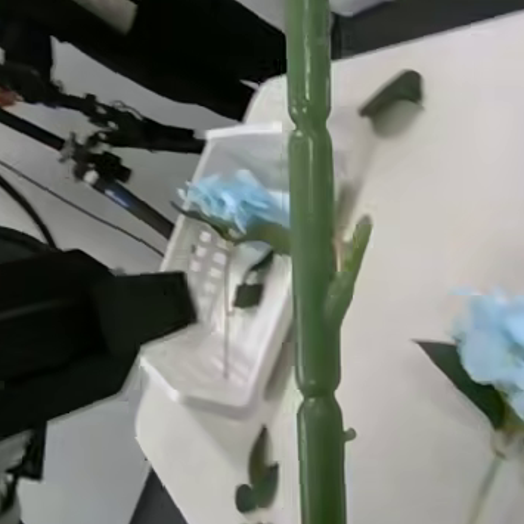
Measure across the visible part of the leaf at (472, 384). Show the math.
Real size ≈ 7.5 cm
Edges: (433, 342), (504, 418)
Size in pixels = √((504 − 433)² + (418 − 342)²) = 104 px
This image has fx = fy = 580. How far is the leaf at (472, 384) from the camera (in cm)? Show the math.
Distance = focal length × real size / size in pixels = 580 × 7.5 / 104 = 41.8 cm
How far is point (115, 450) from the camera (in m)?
2.59
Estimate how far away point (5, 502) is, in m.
0.41
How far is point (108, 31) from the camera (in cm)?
157.2
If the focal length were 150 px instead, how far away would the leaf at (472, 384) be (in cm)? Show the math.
Distance = focal length × real size / size in pixels = 150 × 7.5 / 104 = 10.8 cm
